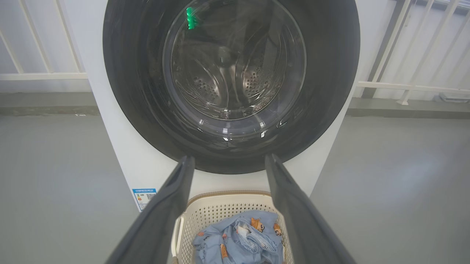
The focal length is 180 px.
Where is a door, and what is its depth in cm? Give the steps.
Position in the image: (132, 91)
Opposite edges: (111, 87), (351, 87)
Size in pixels = 351 − 111 = 240 px
Physical size ≈ 47.7 cm
Depth = focal length × physical size ÷ size in pixels = 180 × 47.7 ÷ 240 = 35.8 cm
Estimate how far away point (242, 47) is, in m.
0.389
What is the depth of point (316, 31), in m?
0.330
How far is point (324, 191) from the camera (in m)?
0.720
